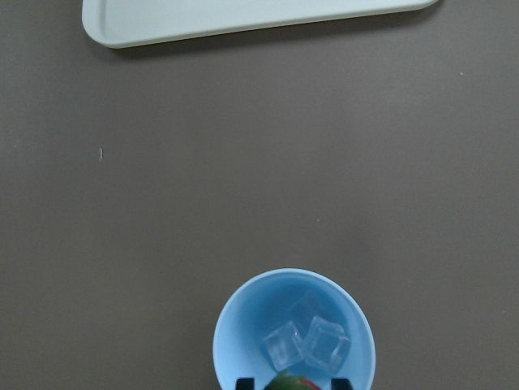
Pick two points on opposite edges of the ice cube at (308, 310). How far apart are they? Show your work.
Actual size ≈ 2.2 cm
Opposite edges: (294, 322), (320, 302)
Size in the image = √((320 - 294)² + (322 - 302)²) = 33 px
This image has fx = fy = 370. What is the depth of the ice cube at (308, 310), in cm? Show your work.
Distance from the camera = focal length · actual size / size in the image = 370 · 2.2 / 33 = 24.7 cm
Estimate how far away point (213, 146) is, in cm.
29.5
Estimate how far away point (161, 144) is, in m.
0.302
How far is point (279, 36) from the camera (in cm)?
30.5
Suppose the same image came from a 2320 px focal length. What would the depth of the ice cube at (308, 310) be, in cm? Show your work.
Distance from the camera = focal length · actual size / size in the image = 2320 · 2.2 / 33 = 154.7 cm
